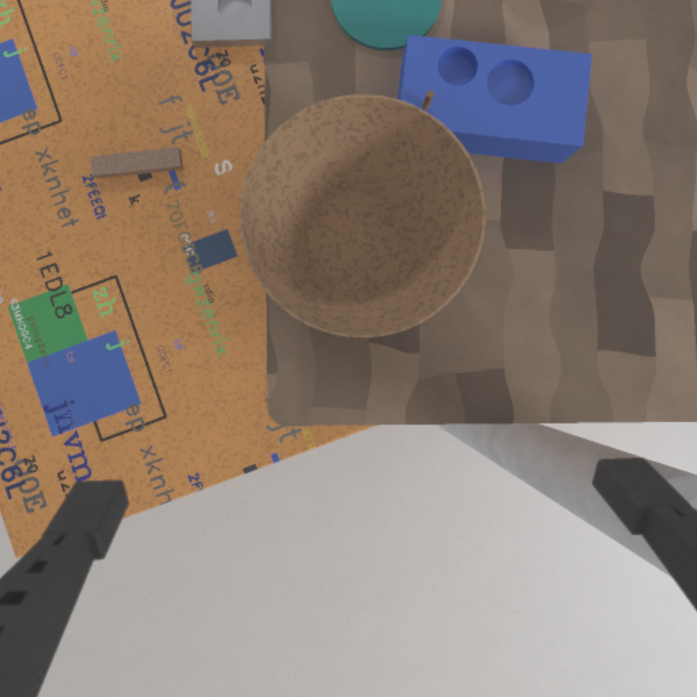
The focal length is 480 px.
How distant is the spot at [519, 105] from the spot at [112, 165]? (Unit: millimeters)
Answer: 331 mm
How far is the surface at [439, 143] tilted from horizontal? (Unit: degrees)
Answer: 72 deg
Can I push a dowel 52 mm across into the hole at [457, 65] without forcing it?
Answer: no
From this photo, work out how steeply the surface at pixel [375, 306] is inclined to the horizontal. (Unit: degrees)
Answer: 55 deg
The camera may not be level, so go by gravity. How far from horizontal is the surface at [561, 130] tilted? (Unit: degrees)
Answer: 0 deg
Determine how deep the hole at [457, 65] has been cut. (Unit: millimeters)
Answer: 10 mm
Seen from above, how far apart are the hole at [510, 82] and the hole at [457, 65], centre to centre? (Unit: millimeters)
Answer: 43 mm
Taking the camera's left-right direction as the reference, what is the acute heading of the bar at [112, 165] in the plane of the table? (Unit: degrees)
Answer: 6 deg
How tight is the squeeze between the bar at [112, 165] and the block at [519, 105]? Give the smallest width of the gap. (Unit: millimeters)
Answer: 178 mm
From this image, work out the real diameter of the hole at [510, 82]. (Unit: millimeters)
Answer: 36 mm
